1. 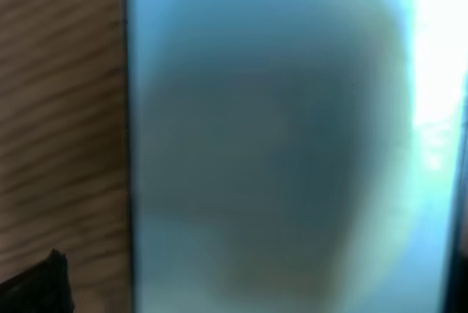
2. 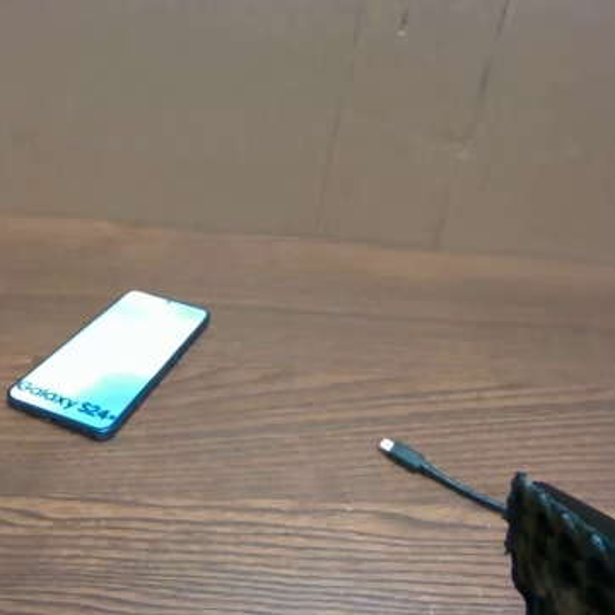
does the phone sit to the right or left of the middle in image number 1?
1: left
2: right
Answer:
2: right
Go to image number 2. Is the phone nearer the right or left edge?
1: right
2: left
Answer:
2: left
